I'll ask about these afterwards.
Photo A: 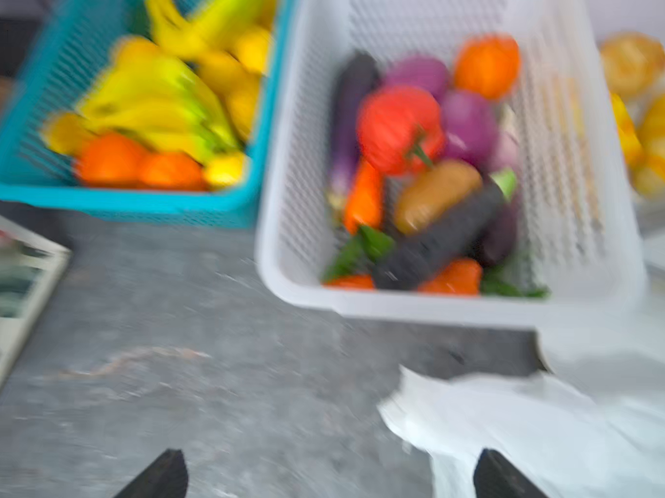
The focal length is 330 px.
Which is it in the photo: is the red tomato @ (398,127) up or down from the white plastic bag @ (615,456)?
up
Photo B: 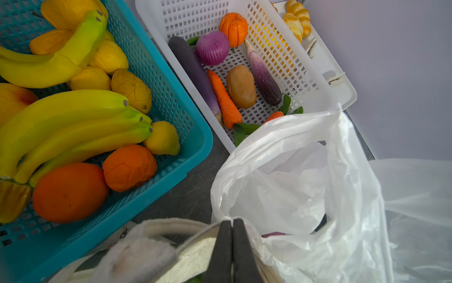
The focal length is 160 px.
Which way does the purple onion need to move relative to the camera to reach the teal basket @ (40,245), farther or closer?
closer
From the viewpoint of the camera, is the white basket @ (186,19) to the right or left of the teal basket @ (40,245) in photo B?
right
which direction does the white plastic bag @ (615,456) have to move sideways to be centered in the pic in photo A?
left
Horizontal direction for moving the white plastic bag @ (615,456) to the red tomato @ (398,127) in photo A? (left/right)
left
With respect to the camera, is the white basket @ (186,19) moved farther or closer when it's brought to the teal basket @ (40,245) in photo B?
closer
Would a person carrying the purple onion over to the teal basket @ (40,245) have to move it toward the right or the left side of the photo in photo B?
left
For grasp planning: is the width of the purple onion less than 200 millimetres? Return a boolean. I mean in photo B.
True
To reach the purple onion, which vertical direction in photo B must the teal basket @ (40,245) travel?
up
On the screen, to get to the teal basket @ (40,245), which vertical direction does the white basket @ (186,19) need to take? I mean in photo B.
down
